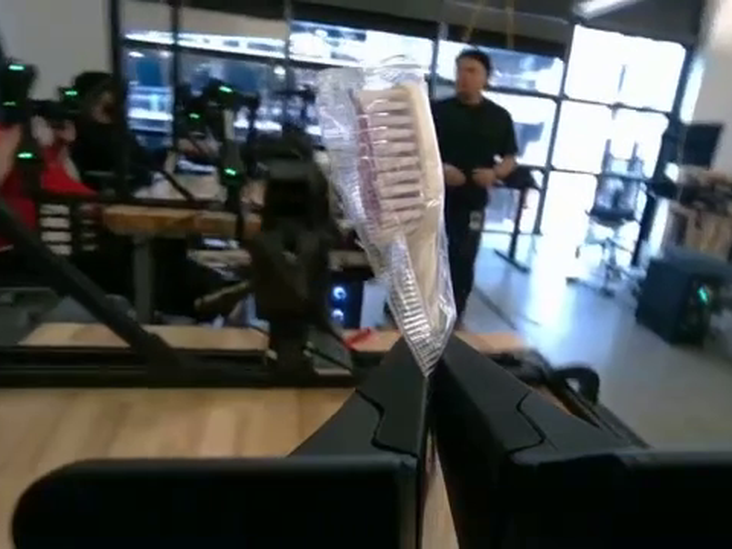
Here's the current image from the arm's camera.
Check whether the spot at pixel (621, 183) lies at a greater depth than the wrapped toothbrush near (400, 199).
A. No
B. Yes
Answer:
B
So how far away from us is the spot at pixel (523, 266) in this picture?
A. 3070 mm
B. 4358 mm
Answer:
B
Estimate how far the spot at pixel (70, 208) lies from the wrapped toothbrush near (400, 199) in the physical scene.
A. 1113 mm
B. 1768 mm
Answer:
B
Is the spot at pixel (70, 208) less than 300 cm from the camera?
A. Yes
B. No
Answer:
A
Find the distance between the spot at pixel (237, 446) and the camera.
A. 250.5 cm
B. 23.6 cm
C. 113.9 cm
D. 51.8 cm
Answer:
D
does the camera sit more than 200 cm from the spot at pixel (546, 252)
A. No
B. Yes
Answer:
B
